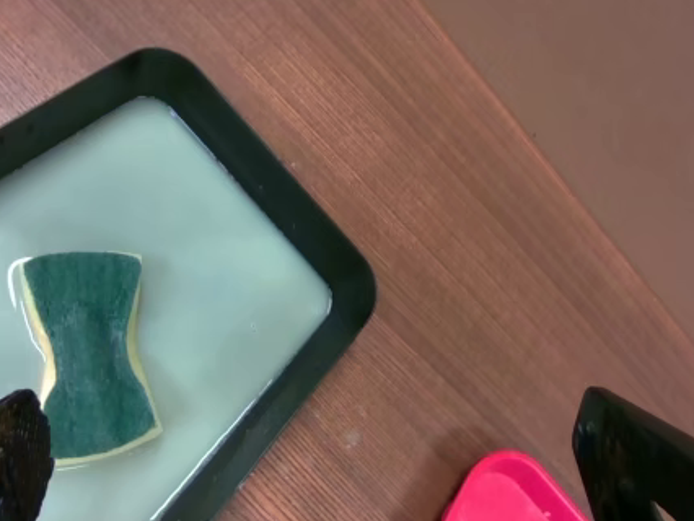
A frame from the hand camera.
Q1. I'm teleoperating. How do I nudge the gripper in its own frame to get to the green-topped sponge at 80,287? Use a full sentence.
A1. The hand-frame displacement from the fingertips to the green-topped sponge at 80,287 is 10.2 cm to the left, 5.3 cm down and 12.7 cm forward.

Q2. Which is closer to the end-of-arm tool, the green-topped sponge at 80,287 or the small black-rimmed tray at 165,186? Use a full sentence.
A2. Given the green-topped sponge at 80,287 and the small black-rimmed tray at 165,186, the closer one to the gripper is the green-topped sponge.

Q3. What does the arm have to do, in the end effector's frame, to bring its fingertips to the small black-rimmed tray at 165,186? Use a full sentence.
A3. Using the gripper's own axes, the move from the fingertips to the small black-rimmed tray at 165,186 is 8.2 cm to the left, 3.6 cm down and 20.7 cm forward.

